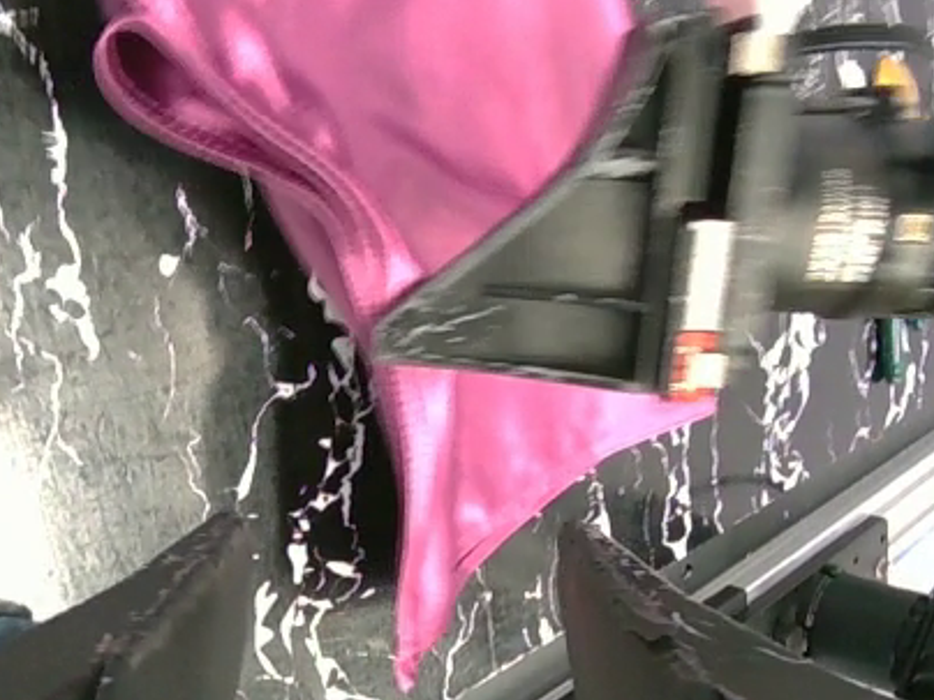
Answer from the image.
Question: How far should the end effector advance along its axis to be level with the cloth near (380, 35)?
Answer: 0.217 m

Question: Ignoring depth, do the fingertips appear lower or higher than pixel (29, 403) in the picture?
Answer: lower

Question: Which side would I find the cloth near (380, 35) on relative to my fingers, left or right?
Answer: left

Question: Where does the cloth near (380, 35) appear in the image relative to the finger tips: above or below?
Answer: above

